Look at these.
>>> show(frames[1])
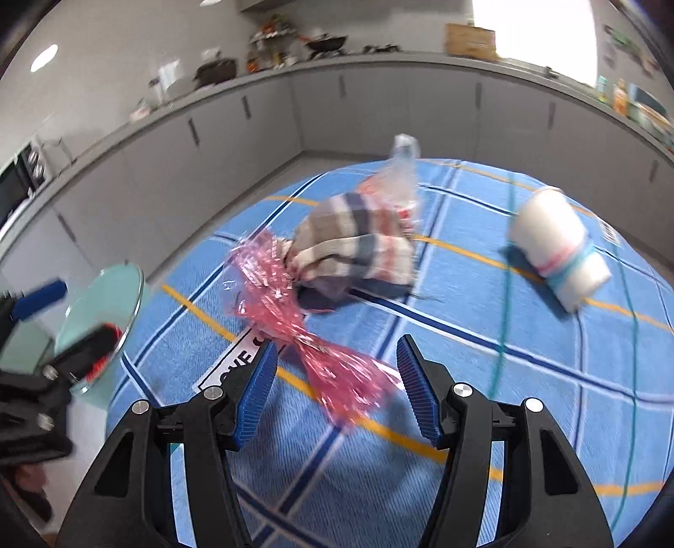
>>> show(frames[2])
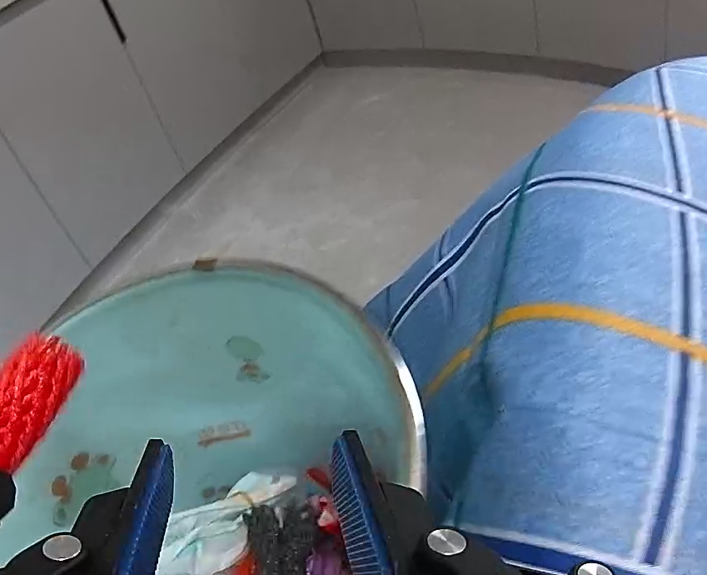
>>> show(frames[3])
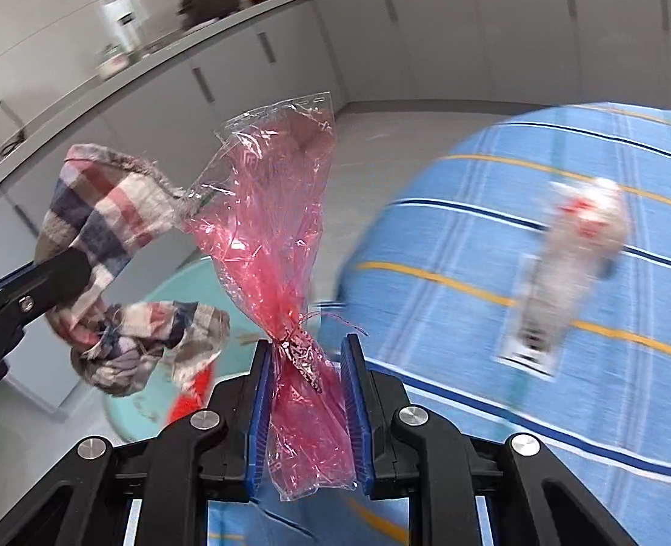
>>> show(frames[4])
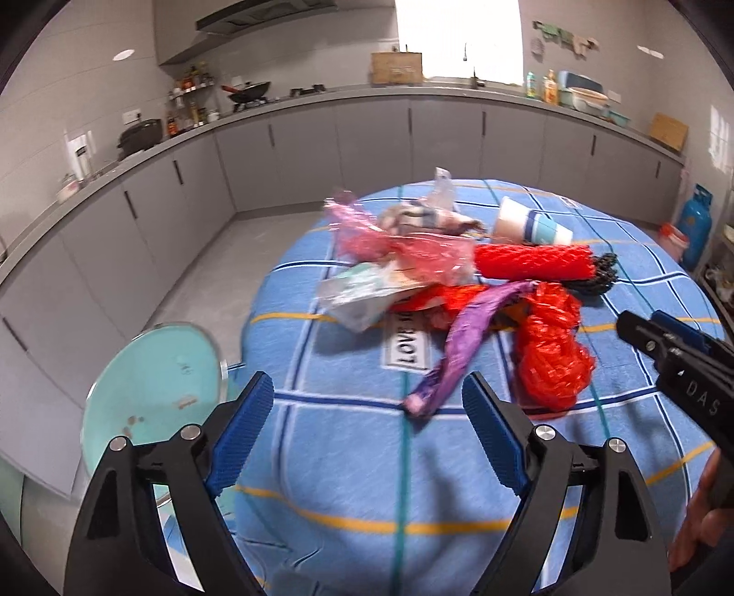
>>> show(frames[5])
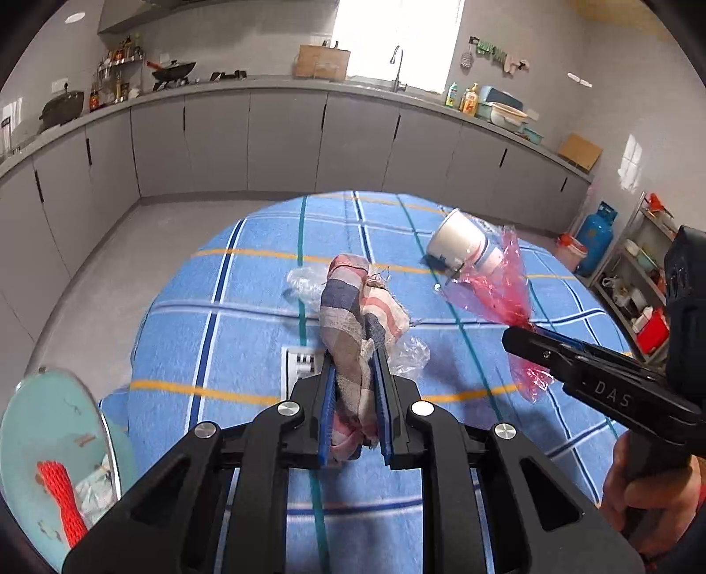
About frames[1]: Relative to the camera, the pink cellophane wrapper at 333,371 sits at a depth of 132 millimeters.
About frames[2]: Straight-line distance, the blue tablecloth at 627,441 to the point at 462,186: 1176 millimeters.
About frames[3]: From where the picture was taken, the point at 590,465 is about 143 millimeters away.
